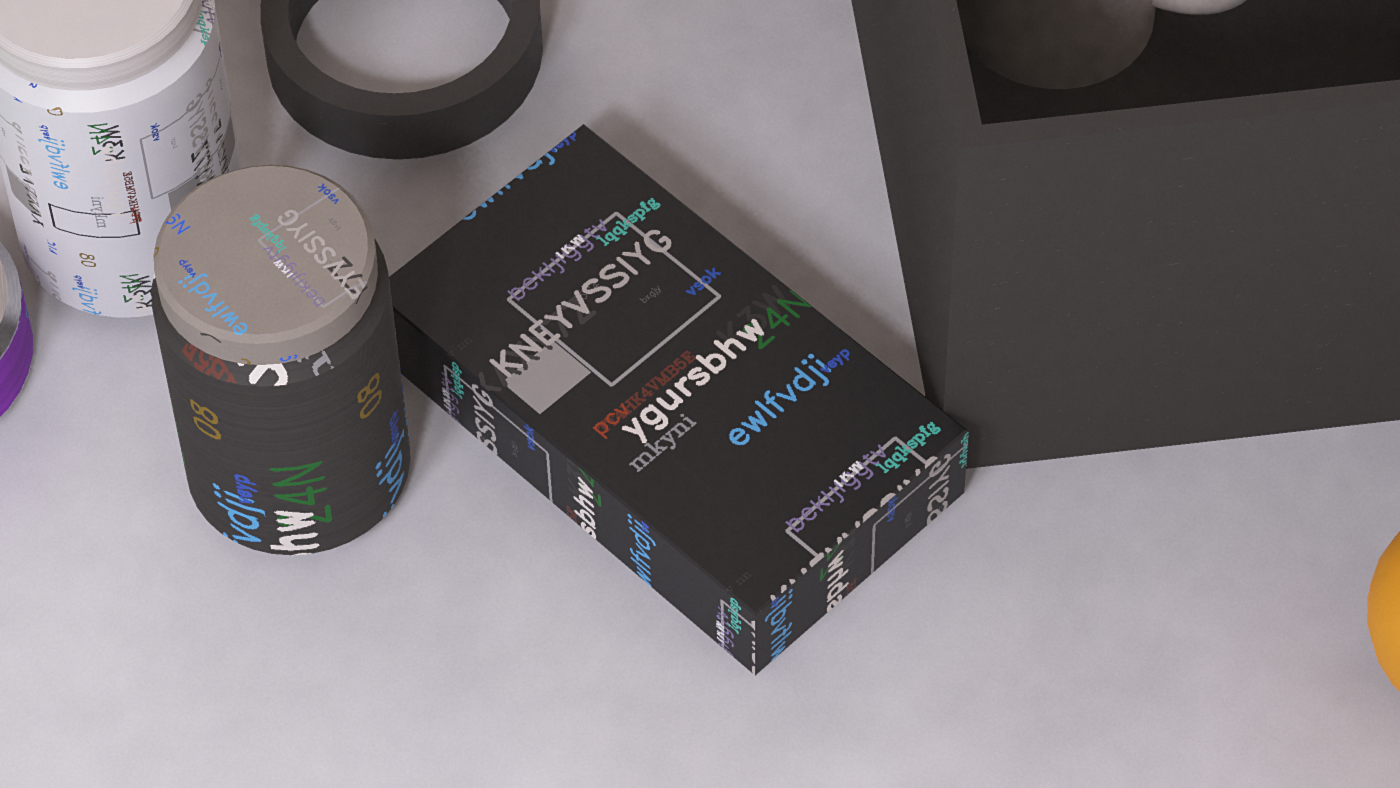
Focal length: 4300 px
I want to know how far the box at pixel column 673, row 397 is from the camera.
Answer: Looks like 1.35 m.
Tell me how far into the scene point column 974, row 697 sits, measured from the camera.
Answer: That's 1.33 m.
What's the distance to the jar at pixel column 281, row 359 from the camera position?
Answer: It's 1.27 m away.
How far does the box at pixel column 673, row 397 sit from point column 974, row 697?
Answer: Approximately 0.13 m.
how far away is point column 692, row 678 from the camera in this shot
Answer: Maybe 1.33 m.
